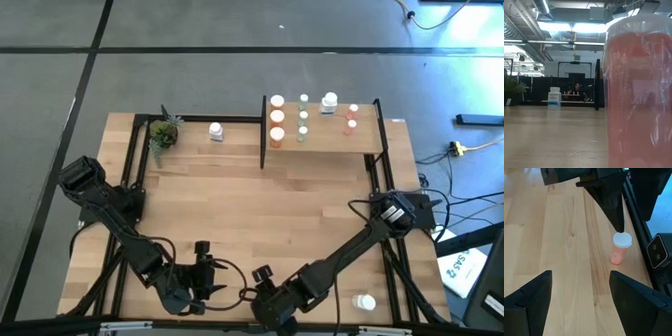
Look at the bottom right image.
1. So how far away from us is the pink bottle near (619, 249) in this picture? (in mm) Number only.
237
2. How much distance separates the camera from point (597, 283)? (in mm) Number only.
259
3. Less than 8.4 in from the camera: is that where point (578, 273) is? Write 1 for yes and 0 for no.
0
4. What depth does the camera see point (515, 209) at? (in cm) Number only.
35.9
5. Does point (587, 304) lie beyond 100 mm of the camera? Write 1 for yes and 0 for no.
1
